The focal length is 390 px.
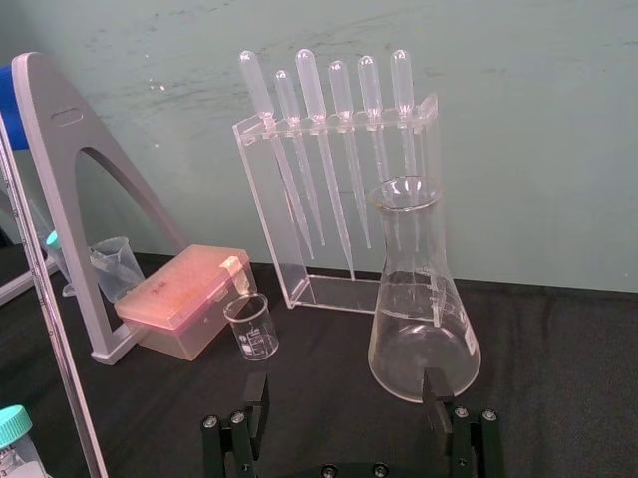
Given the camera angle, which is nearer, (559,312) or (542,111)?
(559,312)

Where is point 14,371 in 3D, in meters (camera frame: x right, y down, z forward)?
(-0.327, 0.134, 0.412)

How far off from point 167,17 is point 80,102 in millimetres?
409

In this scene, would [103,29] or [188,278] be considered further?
[103,29]

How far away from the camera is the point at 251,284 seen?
438 millimetres

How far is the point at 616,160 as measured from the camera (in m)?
0.504

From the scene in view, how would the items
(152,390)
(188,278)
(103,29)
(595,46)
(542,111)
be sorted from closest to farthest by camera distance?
(152,390) → (188,278) → (595,46) → (542,111) → (103,29)

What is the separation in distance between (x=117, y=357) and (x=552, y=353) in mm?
396

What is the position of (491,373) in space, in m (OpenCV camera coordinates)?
(0.127, 0.097, 0.294)

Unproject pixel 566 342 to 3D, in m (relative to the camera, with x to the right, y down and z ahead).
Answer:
(0.190, 0.075, 0.303)

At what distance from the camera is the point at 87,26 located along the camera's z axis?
0.741 m

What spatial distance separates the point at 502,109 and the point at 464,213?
168mm

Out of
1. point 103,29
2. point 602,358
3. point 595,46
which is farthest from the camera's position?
point 103,29

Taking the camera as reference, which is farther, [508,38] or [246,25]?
[246,25]

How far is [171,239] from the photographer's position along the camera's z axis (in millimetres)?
466

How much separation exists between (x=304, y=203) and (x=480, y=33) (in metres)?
0.323

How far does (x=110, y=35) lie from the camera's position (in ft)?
2.397

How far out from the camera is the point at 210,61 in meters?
0.674

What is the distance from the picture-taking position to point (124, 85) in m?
0.782

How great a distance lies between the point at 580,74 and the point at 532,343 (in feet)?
1.182

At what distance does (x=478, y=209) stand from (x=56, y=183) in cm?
55.0

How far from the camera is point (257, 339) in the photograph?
1.129 feet

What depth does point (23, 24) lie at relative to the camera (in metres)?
0.807
